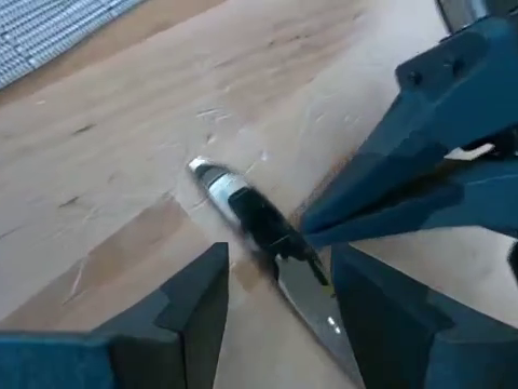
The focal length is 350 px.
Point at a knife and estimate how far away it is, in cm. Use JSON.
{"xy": [289, 257], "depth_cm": 12.0}
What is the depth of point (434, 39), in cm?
20.0
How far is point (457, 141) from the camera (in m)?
0.11
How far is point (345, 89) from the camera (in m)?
0.16
